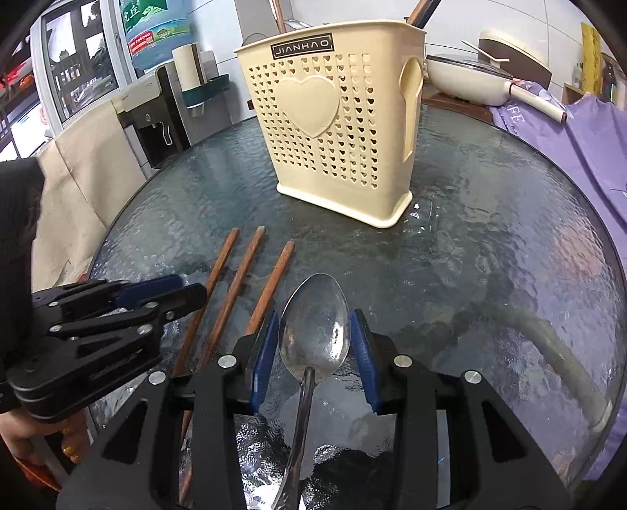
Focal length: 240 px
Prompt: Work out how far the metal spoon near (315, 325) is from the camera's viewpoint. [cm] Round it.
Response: approximately 12 cm

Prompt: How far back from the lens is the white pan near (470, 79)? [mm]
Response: approximately 400 mm

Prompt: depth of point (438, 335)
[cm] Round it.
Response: approximately 13 cm

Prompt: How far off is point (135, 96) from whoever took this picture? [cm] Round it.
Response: approximately 56 cm

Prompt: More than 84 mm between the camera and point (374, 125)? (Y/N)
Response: Y

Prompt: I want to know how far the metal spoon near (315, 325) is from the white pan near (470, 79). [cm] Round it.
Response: approximately 70 cm

